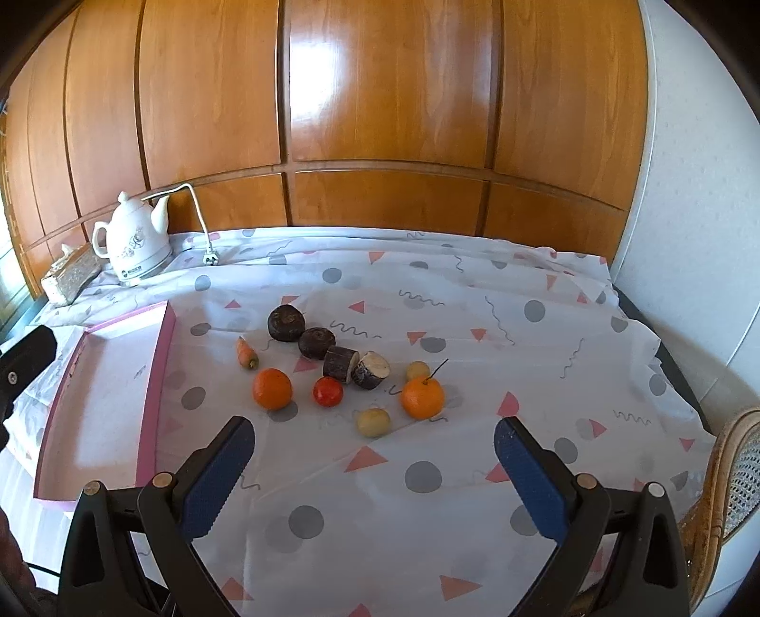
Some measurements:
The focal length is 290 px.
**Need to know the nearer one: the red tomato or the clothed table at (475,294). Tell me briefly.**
the red tomato

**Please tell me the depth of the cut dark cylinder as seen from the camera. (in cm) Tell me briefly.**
Roughly 28.3 centimeters from the viewpoint.

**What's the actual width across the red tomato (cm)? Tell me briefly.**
Looks like 3.0 centimeters.

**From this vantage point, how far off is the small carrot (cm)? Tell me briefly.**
Depth: 29.9 centimeters.

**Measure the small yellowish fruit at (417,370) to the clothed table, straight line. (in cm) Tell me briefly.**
Approximately 17.3 centimeters.

